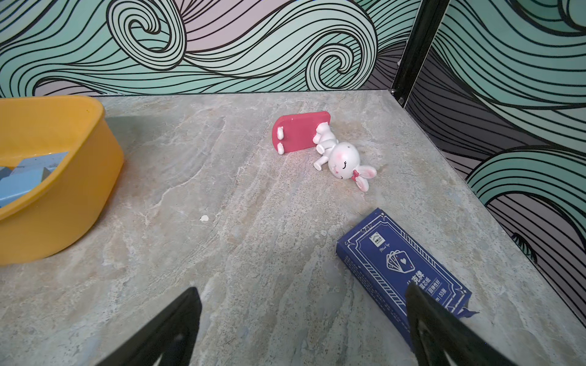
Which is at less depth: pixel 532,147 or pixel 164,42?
Pixel 532,147 sits closer.

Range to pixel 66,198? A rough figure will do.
Somewhere near 16 centimetres.

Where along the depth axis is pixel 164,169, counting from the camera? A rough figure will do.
It's about 25 centimetres away.

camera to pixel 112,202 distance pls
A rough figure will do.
I'd say 21 centimetres.

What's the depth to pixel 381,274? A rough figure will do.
Depth: 17 centimetres.

